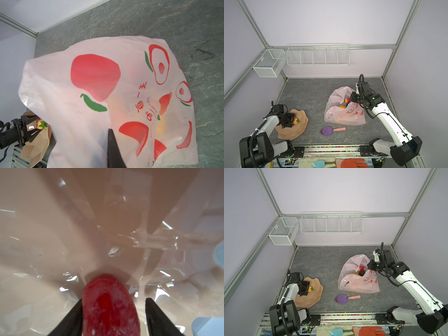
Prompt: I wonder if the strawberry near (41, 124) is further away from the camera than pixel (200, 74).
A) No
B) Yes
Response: B)

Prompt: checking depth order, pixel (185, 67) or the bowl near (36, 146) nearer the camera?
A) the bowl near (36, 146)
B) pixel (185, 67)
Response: B)

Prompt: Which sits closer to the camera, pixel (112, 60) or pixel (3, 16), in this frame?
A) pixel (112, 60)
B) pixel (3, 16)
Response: A)

